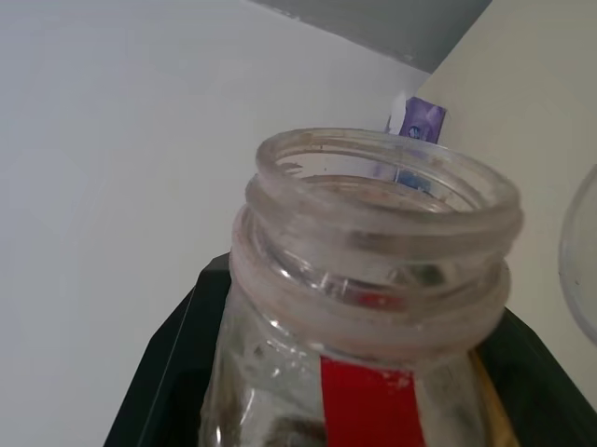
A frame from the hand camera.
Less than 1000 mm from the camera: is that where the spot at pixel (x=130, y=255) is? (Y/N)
Y
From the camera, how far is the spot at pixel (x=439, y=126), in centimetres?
about 60.7 cm
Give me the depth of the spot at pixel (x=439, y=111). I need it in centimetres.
about 60.9 cm
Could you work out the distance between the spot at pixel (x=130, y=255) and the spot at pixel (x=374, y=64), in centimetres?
about 63.4 cm
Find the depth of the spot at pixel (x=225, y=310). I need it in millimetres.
about 68 mm
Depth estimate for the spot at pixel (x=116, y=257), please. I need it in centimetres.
about 58.7 cm
